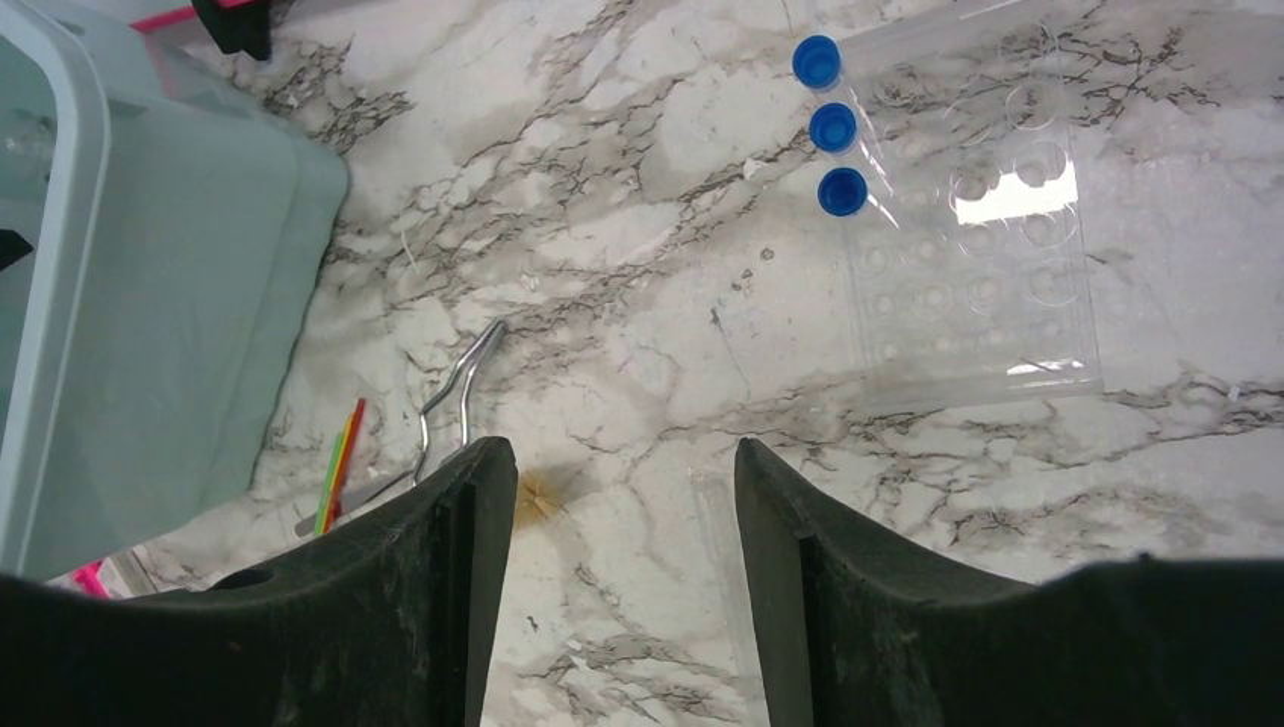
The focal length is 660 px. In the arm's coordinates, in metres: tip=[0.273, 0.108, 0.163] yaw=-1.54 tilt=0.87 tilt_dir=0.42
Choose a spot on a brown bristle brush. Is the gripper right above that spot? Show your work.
Brown bristle brush: at (536, 491)
Where the gripper would land: (780, 382)
Offset right in the picture: about -0.128 m
Offset up in the picture: about -0.062 m
Picture right, in the arm's axes = (cos(yaw), sin(yaw)) = (cos(-1.54), sin(-1.54)) = (0.031, -1.000)
Picture up, in the arm's axes = (-sin(yaw), cos(yaw)) = (1.000, 0.031)
Move = offset right * picture right + offset up * picture up = -0.128 * (0.031, -1.000) + (-0.062) * (1.000, 0.031) = (-0.066, 0.126) m
Target = tip + move = (0.273, 0.108) + (-0.066, 0.126) = (0.207, 0.234) m
Length of the move = sqrt((-0.066)^2 + 0.126^2) = 0.142 m
Lined up (within 0.02 m)? 0.142 >= 0.02, so no
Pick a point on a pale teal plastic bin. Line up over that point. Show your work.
Pale teal plastic bin: at (153, 302)
Where the gripper would land: (780, 382)
Offset right in the picture: about -0.256 m
Offset up in the picture: about 0.038 m
Picture right, in the arm's axes = (cos(yaw), sin(yaw)) = (cos(-1.54), sin(-1.54)) = (0.031, -1.000)
Picture up, in the arm's axes = (-sin(yaw), cos(yaw)) = (1.000, 0.031)
Move = offset right * picture right + offset up * picture up = -0.256 * (0.031, -1.000) + 0.038 * (1.000, 0.031) = (0.030, 0.257) m
Target = tip + move = (0.273, 0.108) + (0.030, 0.257) = (0.303, 0.365) m
Length of the move = sqrt(0.030^2 + 0.257^2) = 0.259 m
Lined up already (within 0.02 m)? 0.259 >= 0.02, so no
